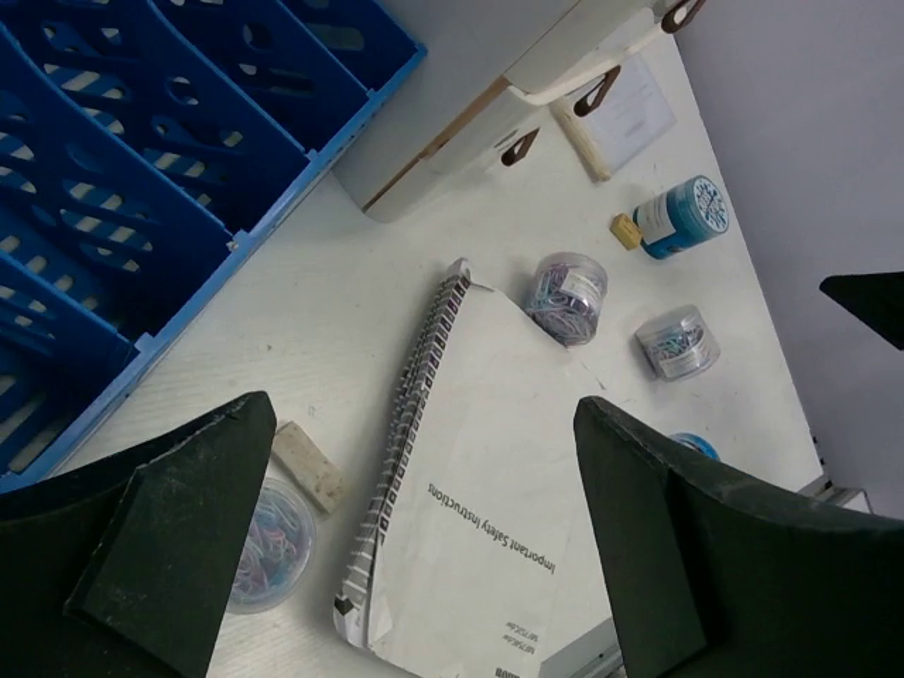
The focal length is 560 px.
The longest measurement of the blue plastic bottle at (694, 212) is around 8.8cm.
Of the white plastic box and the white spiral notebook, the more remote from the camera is the white spiral notebook.
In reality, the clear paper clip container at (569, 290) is 5.4cm wide.
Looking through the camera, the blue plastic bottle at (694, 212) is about 53.5cm away.
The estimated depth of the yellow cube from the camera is 55.7cm.
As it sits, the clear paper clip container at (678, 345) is 5.5cm tall.
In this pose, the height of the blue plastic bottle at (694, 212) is 7.0cm.
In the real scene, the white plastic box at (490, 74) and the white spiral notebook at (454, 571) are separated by 28.4cm, point to point.
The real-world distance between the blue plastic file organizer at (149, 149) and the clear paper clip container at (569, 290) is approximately 28.9cm.
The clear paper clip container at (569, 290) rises 5.7cm from the work surface.
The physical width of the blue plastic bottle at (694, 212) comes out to 6.0cm.
